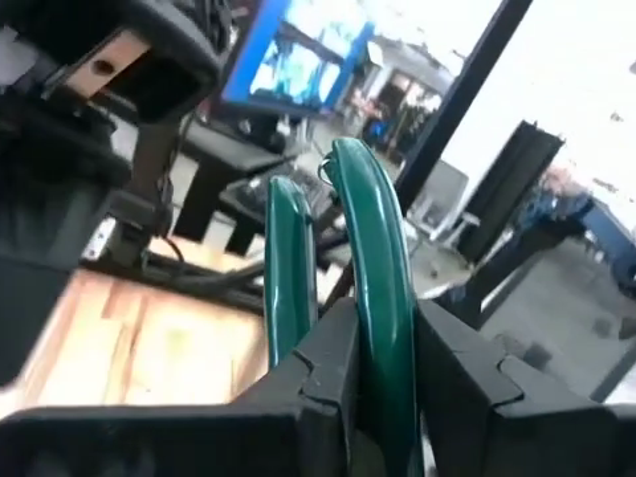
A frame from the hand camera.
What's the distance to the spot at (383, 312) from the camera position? 93 mm
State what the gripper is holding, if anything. Nothing; it looks empty.
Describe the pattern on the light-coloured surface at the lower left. Wood planks or blocks in varying tan shades.
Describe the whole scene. A gripper with two glossy dark green fingers on a black base points into a tilted view of an indoor workspace. A wooden surface and dark equipment are on the left, with a lit screen behind them. The background is blurry and bright, with dark frames or posts and a cluttered room beyond.
